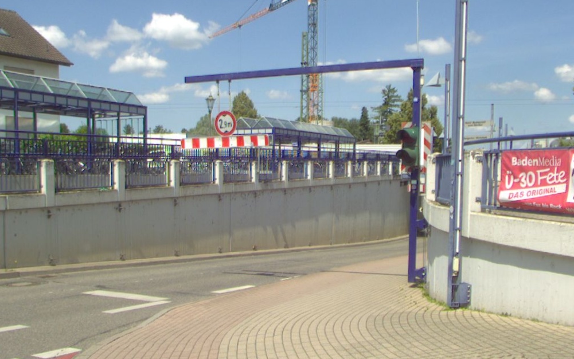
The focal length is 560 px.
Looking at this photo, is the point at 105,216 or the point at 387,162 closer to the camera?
the point at 105,216

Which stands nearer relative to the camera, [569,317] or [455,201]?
[569,317]

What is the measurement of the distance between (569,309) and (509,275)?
927 mm

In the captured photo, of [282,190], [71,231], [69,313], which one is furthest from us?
[282,190]

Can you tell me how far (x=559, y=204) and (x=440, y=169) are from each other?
3.51 m

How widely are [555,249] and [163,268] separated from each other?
39.2 ft

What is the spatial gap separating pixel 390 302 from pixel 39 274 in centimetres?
893

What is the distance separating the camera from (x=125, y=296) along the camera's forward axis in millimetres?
10709

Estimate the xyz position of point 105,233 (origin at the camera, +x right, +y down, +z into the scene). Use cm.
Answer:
(-533, 153, 1626)

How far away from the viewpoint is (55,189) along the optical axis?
14.7 meters

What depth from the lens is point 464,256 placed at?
8.15m

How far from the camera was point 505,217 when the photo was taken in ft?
27.6

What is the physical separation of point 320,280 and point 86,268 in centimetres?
653

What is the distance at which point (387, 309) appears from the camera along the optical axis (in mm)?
8454

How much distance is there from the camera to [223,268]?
16945 mm

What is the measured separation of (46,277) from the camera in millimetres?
13229

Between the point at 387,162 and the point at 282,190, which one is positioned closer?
the point at 282,190

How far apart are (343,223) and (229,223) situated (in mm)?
11334

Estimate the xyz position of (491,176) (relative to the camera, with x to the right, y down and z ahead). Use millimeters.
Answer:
(2780, -36, 7856)

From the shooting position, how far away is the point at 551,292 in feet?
21.4

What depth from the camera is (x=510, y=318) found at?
6.98 m

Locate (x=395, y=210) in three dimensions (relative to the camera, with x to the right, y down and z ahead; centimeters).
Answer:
(770, 218, 4063)

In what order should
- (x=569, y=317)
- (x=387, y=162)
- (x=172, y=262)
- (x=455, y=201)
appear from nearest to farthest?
(x=569, y=317) → (x=455, y=201) → (x=172, y=262) → (x=387, y=162)
